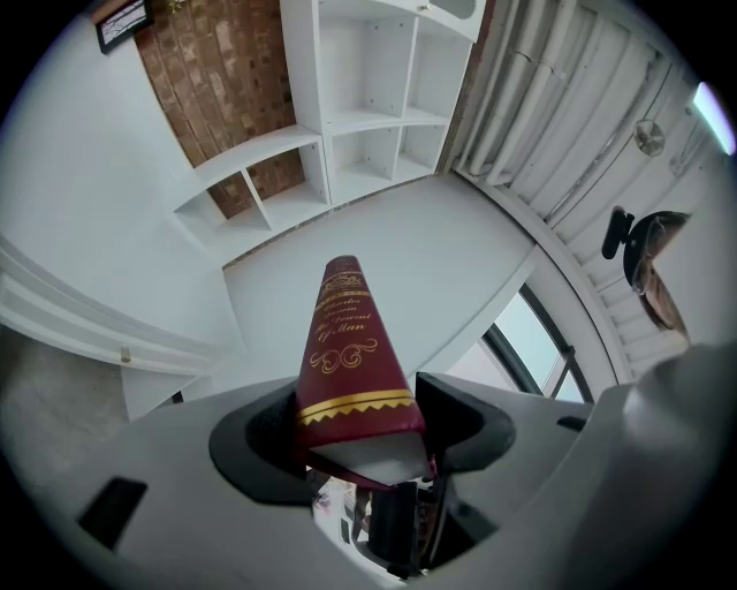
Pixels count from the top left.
[INFO] the spot at x=241, y=316 behind the spot at x=381, y=368 (depth) (cm): 70.2
[INFO] the spot at x=491, y=265 camera distance (cm): 96.1
[INFO] the spot at x=491, y=265 distance from the spot at x=492, y=331 (cm): 45.2
[INFO] depth at the spot at x=492, y=331 (cm): 104.3
